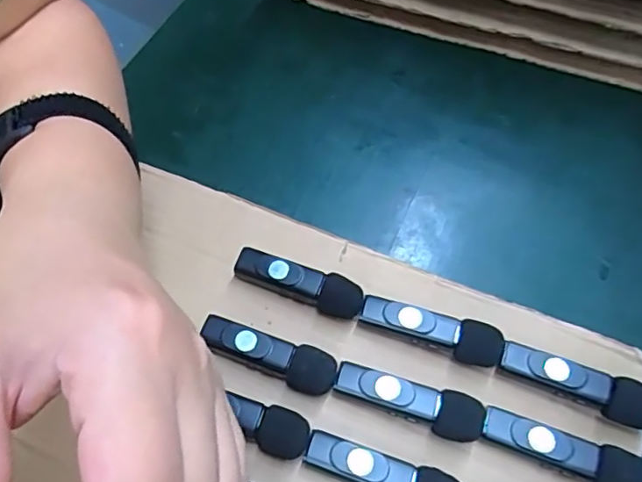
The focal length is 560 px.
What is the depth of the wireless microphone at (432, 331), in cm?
26.6
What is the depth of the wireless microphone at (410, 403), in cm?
24.9
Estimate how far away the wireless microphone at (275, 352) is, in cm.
26.2
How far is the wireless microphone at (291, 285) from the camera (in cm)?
28.1
